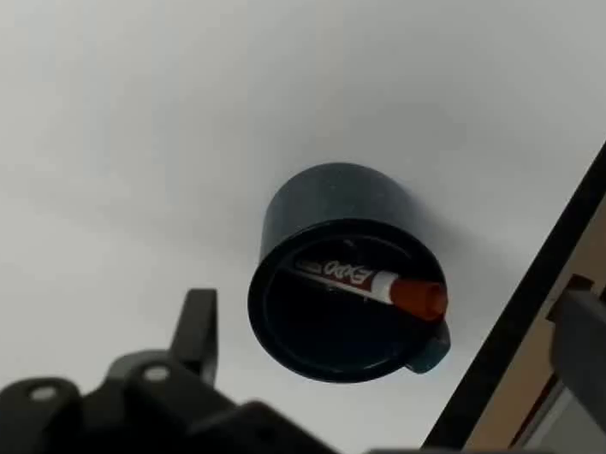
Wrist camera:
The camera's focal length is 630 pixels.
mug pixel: column 343, row 188
